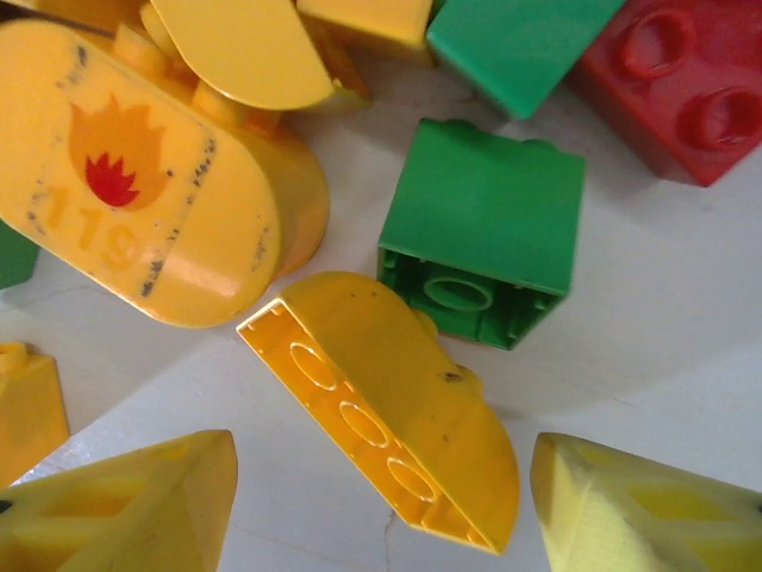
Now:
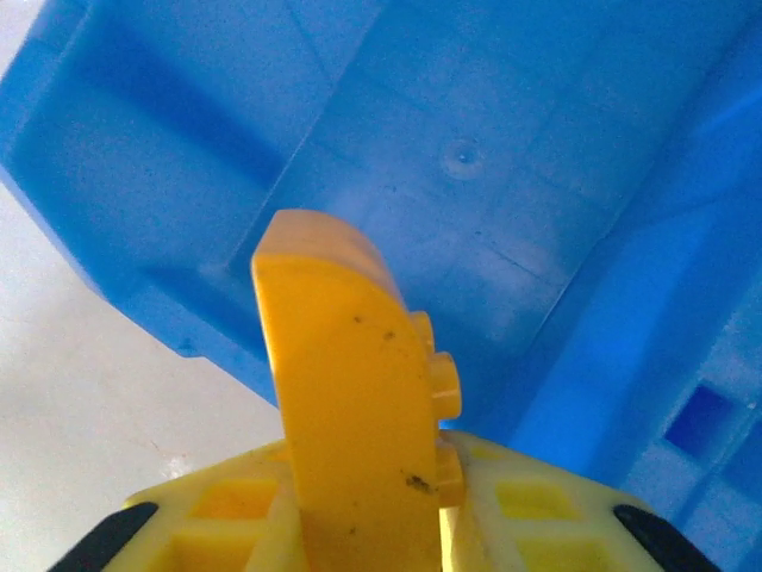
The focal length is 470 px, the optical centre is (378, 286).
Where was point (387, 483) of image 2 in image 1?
moved
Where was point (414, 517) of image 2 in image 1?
moved
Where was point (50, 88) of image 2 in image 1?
out of view
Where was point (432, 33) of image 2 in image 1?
out of view
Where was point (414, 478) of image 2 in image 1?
moved
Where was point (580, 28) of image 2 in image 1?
out of view
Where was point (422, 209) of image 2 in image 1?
out of view
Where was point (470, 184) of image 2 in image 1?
out of view
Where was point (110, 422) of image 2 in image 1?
out of view
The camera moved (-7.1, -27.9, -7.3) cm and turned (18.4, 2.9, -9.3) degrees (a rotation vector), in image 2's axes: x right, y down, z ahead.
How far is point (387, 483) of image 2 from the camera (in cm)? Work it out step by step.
In image 1: it moved, so can't triangulate
Depth ≈ 6.8 cm
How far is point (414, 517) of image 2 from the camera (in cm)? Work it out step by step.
In image 1: it moved, so can't triangulate
Depth ≈ 7.0 cm
